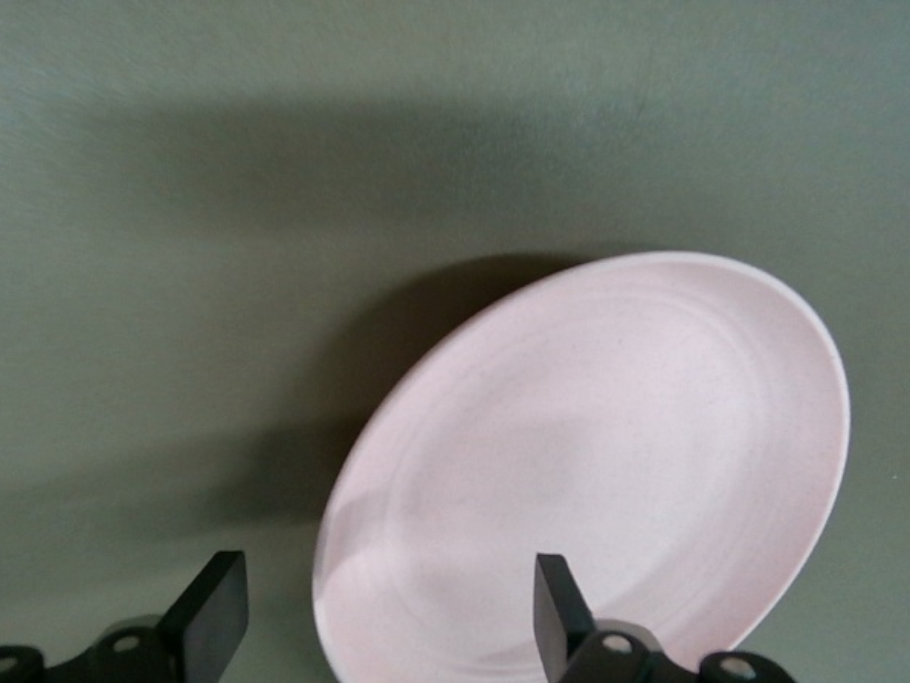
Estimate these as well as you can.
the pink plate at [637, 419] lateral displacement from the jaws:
Right: 9 cm.
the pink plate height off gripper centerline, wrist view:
Up: 4 cm.
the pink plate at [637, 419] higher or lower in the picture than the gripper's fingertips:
Higher.
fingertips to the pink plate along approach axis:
5 cm.
